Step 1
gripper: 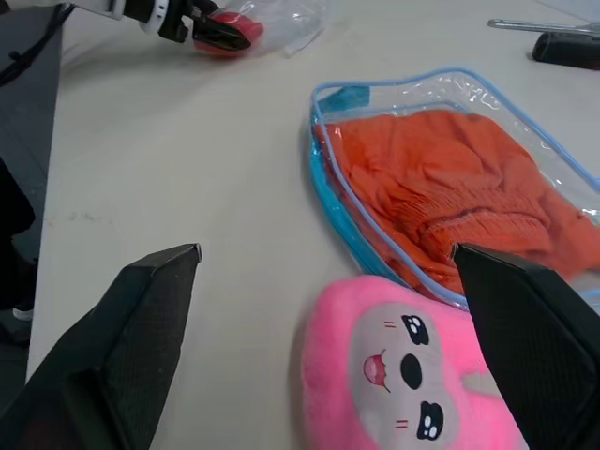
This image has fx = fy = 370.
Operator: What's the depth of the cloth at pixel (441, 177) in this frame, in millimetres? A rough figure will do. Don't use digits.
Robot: Two hundred ninety-four millimetres.
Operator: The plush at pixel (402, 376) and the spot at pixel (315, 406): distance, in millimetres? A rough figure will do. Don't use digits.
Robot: Forty millimetres.
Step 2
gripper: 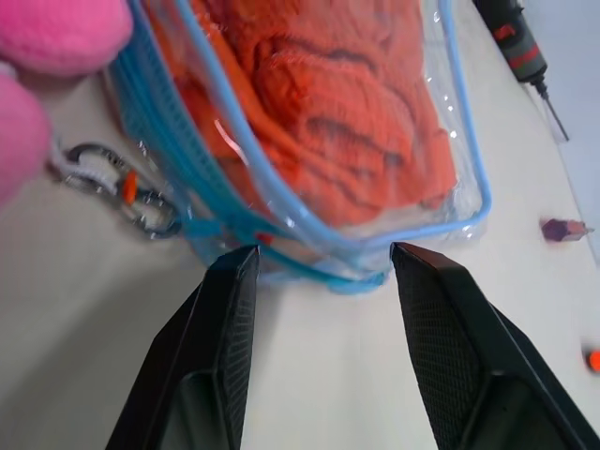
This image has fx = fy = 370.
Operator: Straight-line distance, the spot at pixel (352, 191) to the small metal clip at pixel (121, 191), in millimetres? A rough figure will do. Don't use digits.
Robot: Seventy-three millimetres.
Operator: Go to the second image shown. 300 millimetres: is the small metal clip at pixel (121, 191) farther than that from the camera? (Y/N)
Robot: N.
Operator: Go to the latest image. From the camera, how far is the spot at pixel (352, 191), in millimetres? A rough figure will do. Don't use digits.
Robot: One hundred twenty-five millimetres.
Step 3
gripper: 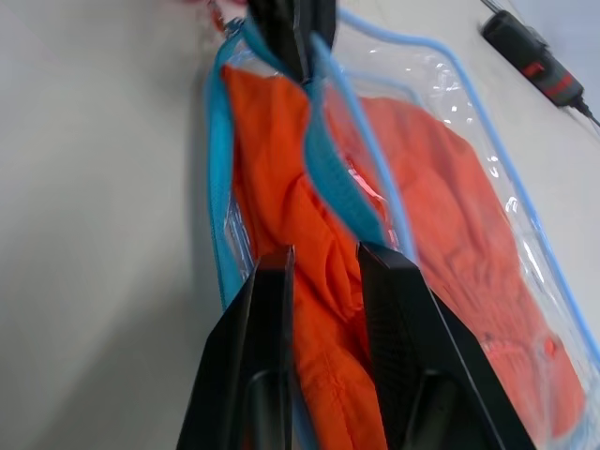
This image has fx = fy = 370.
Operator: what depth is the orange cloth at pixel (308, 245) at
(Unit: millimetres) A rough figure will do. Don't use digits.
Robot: One hundred forty millimetres.
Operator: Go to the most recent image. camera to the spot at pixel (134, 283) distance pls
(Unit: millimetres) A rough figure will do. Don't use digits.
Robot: One hundred twenty-six millimetres.
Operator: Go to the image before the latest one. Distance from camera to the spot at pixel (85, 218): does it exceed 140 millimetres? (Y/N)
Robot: N.
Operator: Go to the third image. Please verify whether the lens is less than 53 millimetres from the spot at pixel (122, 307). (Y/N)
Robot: N.
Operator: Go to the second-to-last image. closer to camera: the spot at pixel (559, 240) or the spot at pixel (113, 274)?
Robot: The spot at pixel (113, 274).
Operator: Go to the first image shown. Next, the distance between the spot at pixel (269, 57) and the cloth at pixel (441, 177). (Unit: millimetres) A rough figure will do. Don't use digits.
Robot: Two hundred ninety-nine millimetres.
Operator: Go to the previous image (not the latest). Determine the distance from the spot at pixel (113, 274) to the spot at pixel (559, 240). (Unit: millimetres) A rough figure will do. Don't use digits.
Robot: Four hundred eighty-one millimetres.
